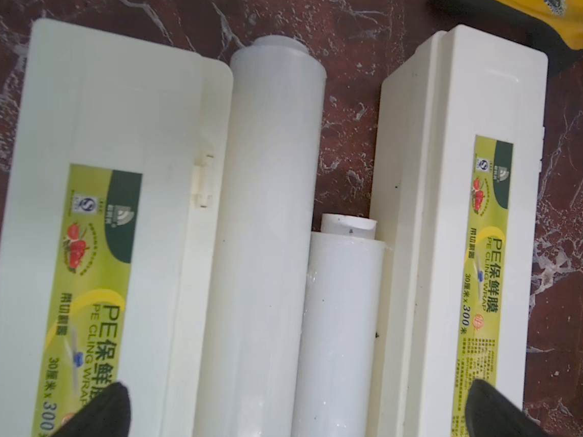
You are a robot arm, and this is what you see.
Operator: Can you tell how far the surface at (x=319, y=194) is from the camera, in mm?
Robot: Around 276 mm.
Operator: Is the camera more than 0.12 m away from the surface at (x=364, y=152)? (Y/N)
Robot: Y.
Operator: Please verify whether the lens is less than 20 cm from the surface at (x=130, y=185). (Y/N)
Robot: Y.
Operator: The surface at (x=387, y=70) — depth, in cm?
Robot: Around 29.1 cm.
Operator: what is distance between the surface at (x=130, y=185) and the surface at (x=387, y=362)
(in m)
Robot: Around 0.178 m.
